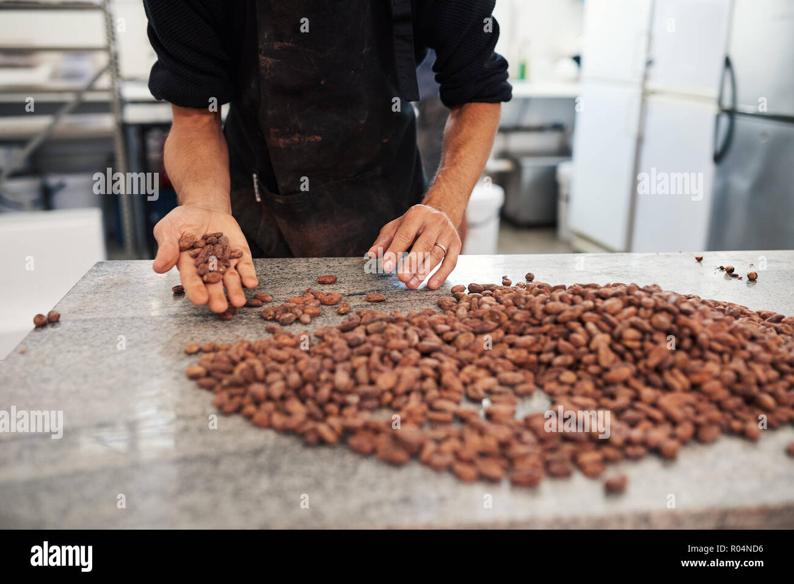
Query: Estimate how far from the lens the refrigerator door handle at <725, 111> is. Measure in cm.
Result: 298.5
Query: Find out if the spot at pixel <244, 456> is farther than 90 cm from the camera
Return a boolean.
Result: True
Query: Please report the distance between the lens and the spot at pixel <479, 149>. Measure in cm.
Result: 185.3
